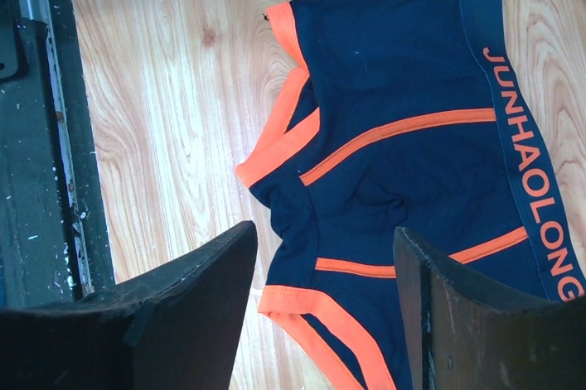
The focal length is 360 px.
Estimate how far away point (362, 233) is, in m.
0.263
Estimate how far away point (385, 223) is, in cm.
26.2
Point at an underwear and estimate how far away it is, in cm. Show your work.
Location: (401, 143)
Edge pixels: (271, 218), (540, 137)
Size in pixels = sqrt((540 - 271)**2 + (218 - 137)**2) = 281 px
Actual size ~ 20.5 cm
Distance from the camera = focal length * actual size / size in pixels = 360 * 20.5 / 281 = 26.3 cm
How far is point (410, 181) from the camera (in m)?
0.259
